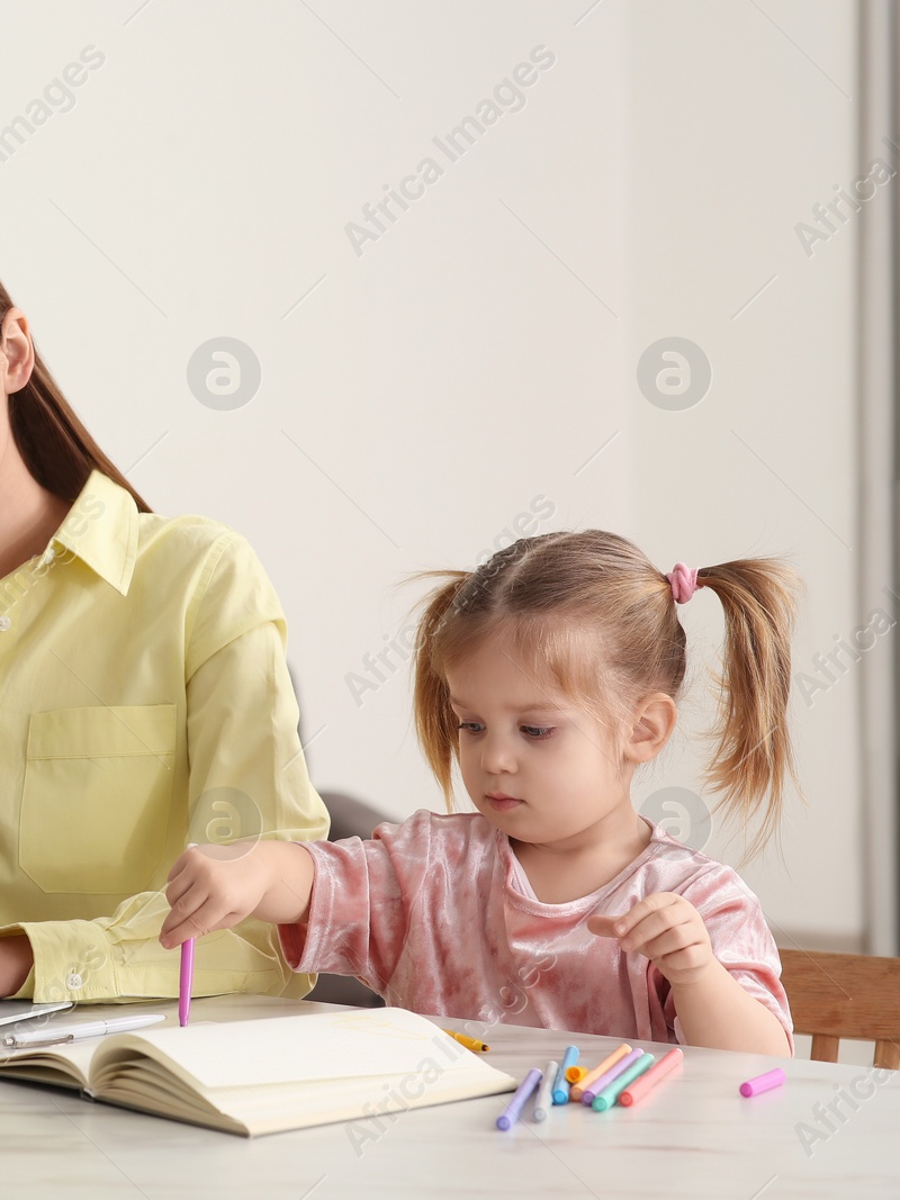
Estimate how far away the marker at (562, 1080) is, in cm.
310.7
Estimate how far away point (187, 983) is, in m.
3.29
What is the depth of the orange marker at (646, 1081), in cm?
312.4
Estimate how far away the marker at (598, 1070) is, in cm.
311.9
